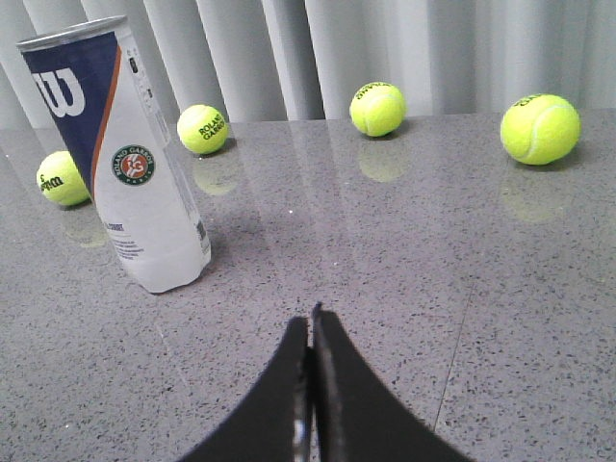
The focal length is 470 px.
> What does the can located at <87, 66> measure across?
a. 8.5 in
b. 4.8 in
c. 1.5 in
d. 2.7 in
d
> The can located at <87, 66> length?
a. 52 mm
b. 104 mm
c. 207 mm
c
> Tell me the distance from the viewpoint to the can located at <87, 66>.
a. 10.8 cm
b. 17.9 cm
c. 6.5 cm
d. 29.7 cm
d
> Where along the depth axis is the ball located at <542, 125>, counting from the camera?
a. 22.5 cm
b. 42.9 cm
b
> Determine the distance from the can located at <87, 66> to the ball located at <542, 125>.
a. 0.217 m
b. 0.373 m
b
